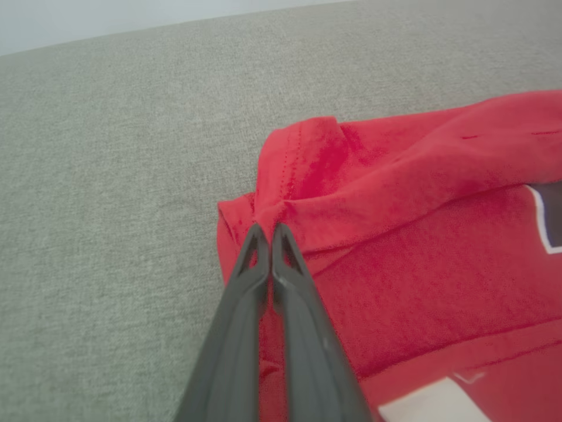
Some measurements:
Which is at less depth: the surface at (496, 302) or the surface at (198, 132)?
The surface at (496, 302).
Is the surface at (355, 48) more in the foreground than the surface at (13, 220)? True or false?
False.
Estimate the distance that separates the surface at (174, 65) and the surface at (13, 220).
Approximately 15.0 cm.
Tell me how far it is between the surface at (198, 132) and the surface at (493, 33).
Approximately 24.7 cm.
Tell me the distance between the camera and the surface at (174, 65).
Approximately 21.2 cm.
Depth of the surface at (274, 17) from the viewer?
Approximately 26.2 cm.
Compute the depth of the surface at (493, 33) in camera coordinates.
Approximately 23.6 cm.
